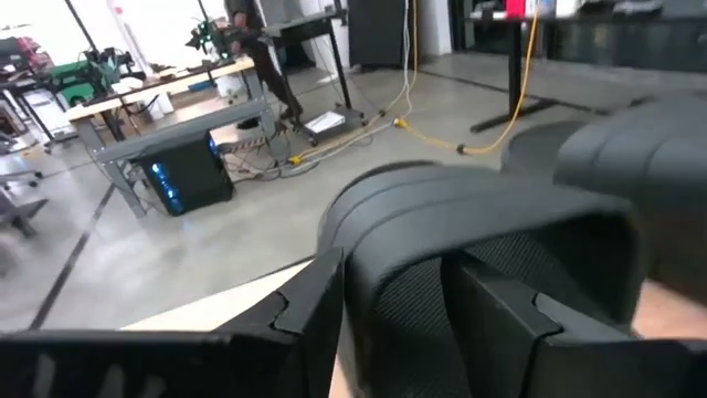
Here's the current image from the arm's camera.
> Find the distance between the spot at pixel x=256, y=287 and the camera. I need it in feet. Digits only.
0.6
> What's the depth of the spot at pixel x=206, y=196 in this frame in feet? Digits only.
8.4
> How far is the spot at pixel x=206, y=196 away from the spot at pixel x=177, y=264 in feet? Digits only.
2.1
